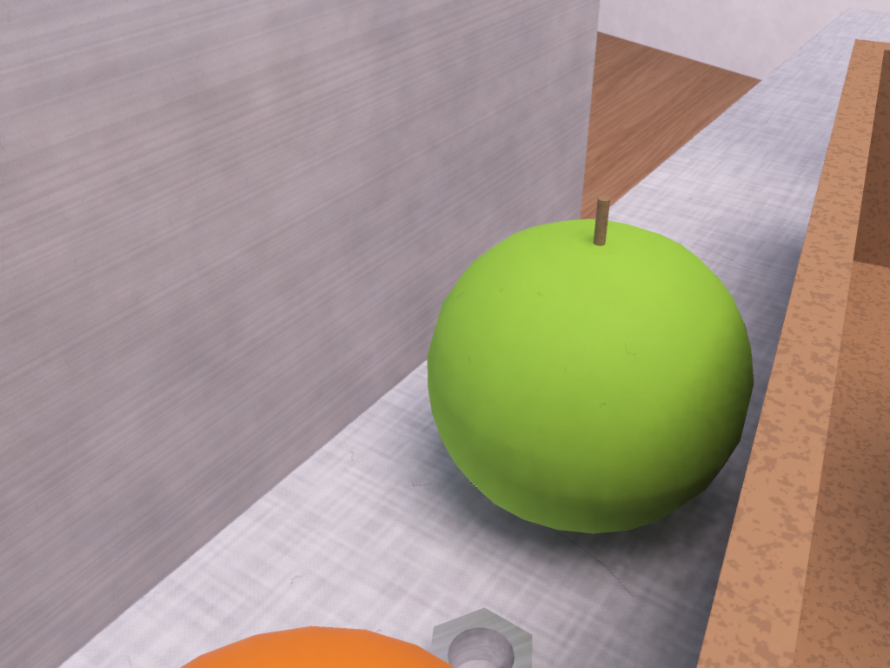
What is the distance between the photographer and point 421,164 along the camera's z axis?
58.0cm

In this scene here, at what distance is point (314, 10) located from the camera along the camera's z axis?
1.483 feet

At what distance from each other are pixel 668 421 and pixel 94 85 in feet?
0.97

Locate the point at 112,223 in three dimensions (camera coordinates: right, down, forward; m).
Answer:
(-0.148, -0.049, 0.389)

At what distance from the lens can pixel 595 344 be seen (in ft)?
0.54

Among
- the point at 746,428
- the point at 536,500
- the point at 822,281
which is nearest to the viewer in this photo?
the point at 822,281

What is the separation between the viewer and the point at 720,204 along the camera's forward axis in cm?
35.0

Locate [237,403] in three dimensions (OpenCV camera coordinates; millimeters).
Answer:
(-119, 40, 500)

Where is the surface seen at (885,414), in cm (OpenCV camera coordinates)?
(11.9, 2.2, 23.5)

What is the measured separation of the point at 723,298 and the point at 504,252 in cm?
4.7

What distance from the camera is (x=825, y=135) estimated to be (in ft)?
1.35

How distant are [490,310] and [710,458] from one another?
5.4cm

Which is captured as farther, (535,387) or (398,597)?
(398,597)

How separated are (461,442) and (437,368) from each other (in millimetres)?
17

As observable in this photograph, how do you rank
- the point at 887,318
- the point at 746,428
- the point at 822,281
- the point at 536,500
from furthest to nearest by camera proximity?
the point at 887,318
the point at 746,428
the point at 536,500
the point at 822,281

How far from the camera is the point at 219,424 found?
0.49 meters

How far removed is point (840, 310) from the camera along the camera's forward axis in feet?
0.47

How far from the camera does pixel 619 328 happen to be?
0.17 m

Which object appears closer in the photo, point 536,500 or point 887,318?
point 536,500

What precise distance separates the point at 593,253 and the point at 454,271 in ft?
1.60

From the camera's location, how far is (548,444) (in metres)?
0.17

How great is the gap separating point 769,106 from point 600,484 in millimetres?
338
